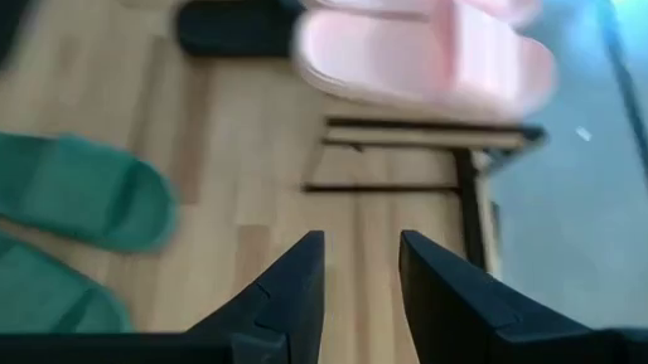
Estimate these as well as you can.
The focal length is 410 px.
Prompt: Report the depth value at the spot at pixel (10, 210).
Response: Depth: 15.9in.

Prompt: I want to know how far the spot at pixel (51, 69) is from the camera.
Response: The camera is 19.5in from the spot at pixel (51, 69).

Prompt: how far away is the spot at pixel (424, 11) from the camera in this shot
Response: Maybe 15.2in.

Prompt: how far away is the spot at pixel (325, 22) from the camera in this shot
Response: About 14.4in from the camera.

